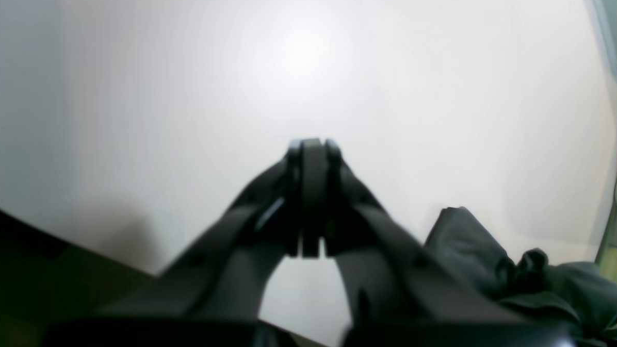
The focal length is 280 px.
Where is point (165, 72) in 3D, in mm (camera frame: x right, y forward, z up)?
(-81, 158, 57)

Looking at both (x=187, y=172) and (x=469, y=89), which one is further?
(x=469, y=89)

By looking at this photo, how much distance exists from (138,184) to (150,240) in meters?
0.03

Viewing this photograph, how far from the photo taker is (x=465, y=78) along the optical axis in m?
0.30

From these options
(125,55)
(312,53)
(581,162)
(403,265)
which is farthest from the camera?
(581,162)

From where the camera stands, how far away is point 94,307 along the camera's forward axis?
150 mm

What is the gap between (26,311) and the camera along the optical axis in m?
0.14

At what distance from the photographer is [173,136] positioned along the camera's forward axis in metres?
0.16

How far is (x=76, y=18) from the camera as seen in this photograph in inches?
5.33

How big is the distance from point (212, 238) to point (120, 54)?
13.4 centimetres

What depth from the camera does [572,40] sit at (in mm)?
453

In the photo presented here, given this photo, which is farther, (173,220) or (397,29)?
(397,29)

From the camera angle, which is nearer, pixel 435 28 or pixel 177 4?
pixel 177 4

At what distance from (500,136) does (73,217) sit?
0.43m

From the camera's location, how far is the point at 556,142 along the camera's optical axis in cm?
45.3

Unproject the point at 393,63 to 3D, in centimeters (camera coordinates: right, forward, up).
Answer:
(7.5, 24.8, 9.7)

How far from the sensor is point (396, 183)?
26.4 centimetres

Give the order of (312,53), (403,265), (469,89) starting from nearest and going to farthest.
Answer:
(403,265) → (312,53) → (469,89)

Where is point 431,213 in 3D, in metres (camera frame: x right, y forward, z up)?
(0.129, 0.294, -0.042)

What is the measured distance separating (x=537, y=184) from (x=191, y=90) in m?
0.50

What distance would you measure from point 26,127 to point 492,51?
42.1 cm

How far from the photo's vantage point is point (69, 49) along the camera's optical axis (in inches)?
5.33

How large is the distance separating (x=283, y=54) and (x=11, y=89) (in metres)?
0.14
